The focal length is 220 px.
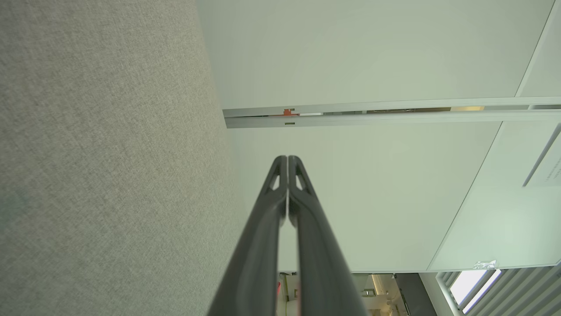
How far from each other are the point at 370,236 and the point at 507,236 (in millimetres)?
760

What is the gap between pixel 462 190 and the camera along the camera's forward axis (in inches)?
35.02

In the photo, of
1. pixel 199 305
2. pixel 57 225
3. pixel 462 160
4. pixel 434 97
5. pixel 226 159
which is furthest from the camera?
pixel 462 160

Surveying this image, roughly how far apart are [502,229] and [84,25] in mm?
1642

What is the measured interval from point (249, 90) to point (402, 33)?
18.86 inches

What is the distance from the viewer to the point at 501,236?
1.06 meters

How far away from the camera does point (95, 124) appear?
150mm

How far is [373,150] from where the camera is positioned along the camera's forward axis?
31.52 inches

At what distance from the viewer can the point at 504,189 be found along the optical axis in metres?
0.90

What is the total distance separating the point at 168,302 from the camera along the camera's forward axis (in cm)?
22.4

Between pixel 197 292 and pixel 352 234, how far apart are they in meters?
0.94

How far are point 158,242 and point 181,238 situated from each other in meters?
0.04

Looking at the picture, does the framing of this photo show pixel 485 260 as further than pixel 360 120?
Yes

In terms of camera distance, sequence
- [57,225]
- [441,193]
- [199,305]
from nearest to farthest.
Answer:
[57,225], [199,305], [441,193]

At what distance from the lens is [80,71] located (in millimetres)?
139

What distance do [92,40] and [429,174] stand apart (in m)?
1.04

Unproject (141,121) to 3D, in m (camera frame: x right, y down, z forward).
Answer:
(-0.128, -0.026, 0.193)

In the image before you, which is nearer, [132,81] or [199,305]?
[132,81]

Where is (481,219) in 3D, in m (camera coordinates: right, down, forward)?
(0.982, 0.339, 0.996)

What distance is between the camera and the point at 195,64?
302mm

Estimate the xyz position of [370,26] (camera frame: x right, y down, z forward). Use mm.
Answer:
(249, -344, 585)

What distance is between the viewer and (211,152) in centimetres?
34.2

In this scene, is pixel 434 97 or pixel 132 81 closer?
pixel 132 81
